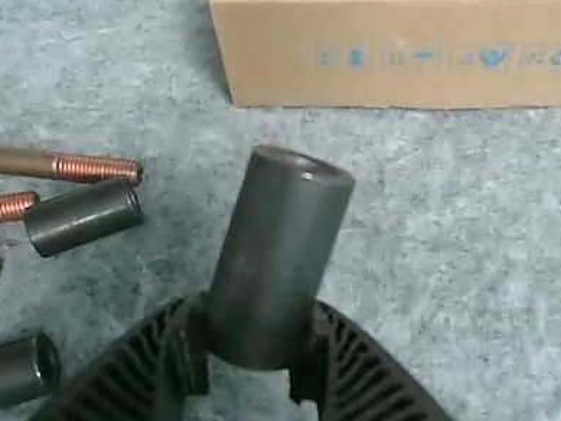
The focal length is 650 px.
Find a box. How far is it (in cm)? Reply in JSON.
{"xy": [459, 55], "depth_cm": 21.5}
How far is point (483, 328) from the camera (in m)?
0.188
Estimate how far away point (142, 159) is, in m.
0.235
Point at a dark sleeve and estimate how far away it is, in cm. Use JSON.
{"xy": [279, 251], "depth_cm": 11.1}
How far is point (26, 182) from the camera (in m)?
0.234
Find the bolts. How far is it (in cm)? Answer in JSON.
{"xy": [42, 162], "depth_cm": 22.7}
